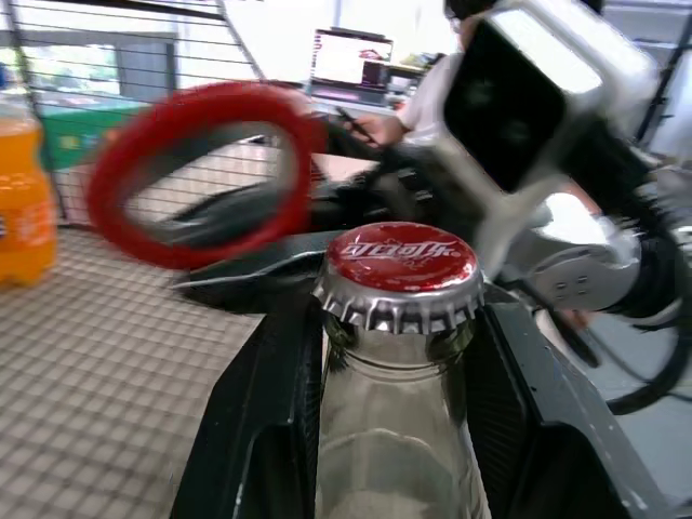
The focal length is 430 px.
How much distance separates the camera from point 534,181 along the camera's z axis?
5.06 inches

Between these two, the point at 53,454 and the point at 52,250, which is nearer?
the point at 53,454

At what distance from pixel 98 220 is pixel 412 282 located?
8.2cm

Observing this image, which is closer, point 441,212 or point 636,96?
point 636,96

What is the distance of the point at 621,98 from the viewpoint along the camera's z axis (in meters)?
0.11

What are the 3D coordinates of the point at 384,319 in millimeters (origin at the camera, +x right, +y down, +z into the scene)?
(6, 10, 70)

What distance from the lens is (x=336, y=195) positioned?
0.529 ft

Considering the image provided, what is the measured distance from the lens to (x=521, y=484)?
63 millimetres

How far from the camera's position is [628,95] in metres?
0.11

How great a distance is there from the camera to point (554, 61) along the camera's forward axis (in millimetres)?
112

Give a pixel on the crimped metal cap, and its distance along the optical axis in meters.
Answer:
(399, 271), 0.075 meters

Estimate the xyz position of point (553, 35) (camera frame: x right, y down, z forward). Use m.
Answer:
(0.057, -0.062, 0.117)

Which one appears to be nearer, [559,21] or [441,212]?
[559,21]

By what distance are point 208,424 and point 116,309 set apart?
0.30 meters

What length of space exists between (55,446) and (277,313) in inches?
8.24

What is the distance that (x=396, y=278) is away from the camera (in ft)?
0.24

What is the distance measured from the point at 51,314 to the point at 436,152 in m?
0.30

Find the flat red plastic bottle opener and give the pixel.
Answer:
[200, 173]

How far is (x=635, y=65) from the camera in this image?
112 millimetres
